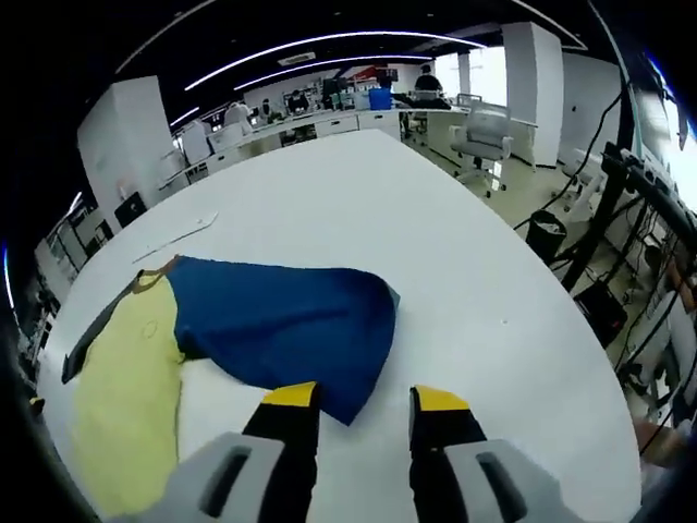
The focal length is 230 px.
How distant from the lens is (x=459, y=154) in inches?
79.89

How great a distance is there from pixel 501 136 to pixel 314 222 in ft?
7.59

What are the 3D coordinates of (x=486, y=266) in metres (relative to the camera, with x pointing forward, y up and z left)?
(0.198, 0.012, -0.121)

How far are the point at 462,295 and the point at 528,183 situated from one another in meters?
2.83

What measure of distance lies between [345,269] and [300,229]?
0.12m

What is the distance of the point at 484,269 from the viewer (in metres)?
0.20

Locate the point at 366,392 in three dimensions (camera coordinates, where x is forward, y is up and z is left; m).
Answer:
(0.127, -0.069, -0.004)

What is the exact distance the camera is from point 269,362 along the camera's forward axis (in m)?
0.16

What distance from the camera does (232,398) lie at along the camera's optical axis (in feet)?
0.46

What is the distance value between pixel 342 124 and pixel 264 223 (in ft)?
6.52

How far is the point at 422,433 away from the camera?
0.214 ft

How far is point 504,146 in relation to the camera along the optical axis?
1.55m

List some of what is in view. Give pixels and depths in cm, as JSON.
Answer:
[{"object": "pale strip", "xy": [174, 238], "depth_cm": 37.2}, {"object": "blue sleeve", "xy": [279, 321], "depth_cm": 18.2}]

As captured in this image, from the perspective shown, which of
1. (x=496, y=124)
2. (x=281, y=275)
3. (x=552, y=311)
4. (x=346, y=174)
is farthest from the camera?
(x=496, y=124)

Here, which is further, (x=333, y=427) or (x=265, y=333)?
(x=265, y=333)

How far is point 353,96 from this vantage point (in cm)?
202.4

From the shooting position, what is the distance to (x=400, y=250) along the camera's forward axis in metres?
0.23

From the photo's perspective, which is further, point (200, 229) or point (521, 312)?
point (200, 229)
